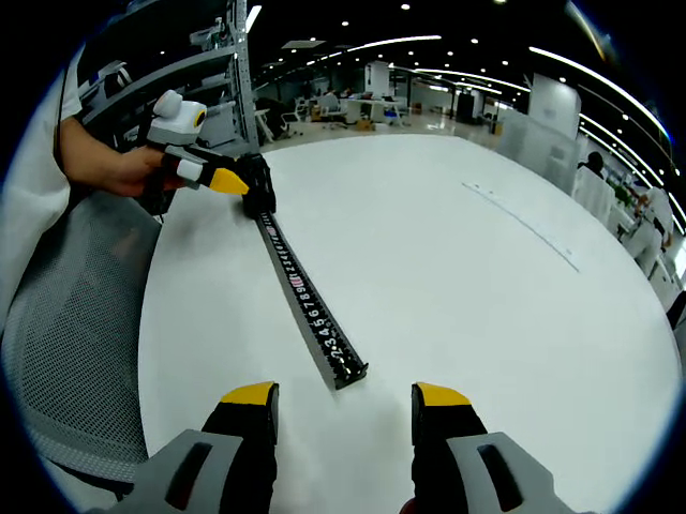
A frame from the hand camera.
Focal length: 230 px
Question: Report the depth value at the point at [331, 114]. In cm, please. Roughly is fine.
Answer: Looks like 406 centimeters.

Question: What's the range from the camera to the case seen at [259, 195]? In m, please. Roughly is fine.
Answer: That's 0.30 meters.

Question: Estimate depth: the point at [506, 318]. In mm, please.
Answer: The depth is 170 millimeters.

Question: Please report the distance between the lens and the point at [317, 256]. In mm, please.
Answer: It's roughly 244 millimeters from the lens.

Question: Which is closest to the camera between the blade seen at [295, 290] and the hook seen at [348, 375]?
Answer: The hook is in front.

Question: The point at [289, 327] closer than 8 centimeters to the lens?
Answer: No

